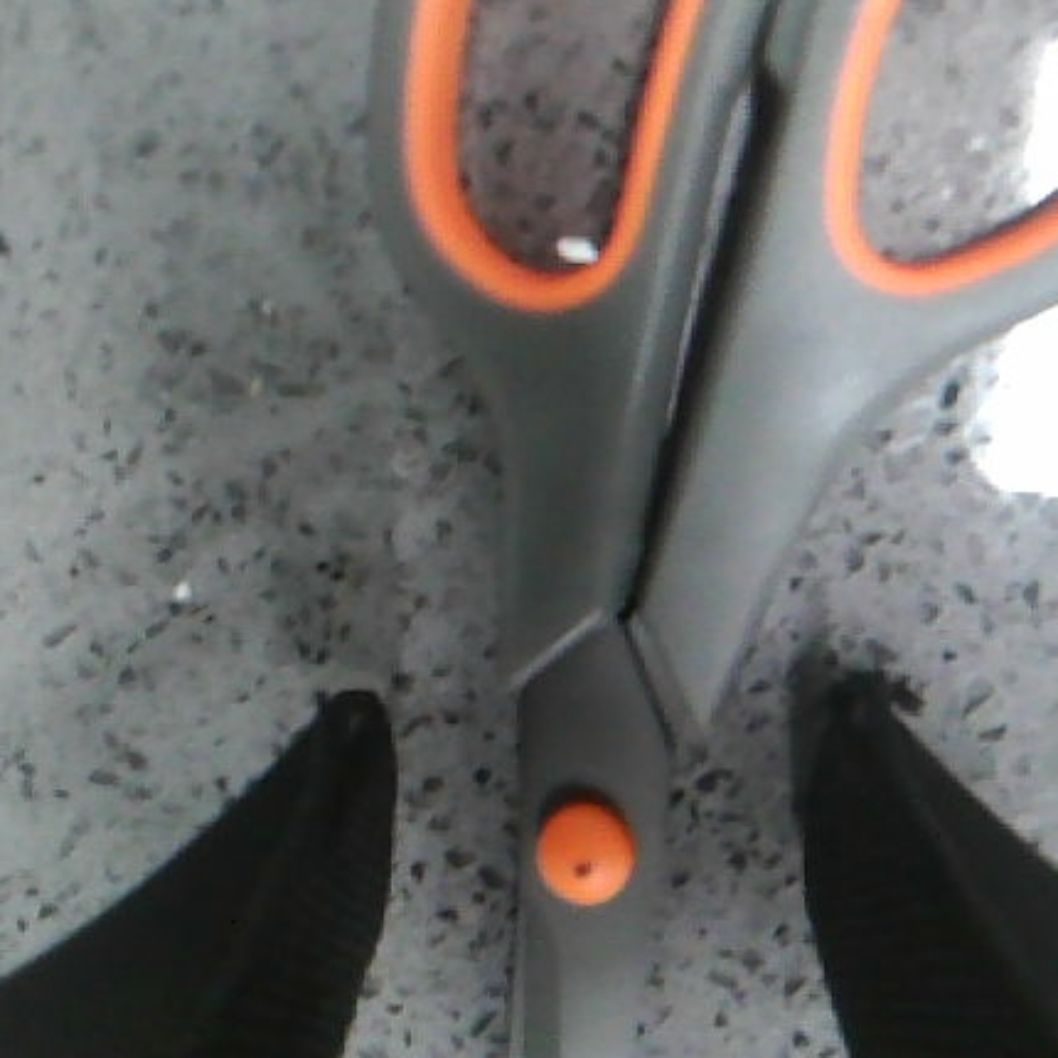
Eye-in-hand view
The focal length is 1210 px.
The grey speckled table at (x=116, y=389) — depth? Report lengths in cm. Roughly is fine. 13 cm
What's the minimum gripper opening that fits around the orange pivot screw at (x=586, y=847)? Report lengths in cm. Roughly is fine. 1 cm
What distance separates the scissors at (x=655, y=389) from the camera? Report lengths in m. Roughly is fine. 0.12 m
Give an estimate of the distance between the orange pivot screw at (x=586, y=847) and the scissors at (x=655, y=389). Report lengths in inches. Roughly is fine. 2 in
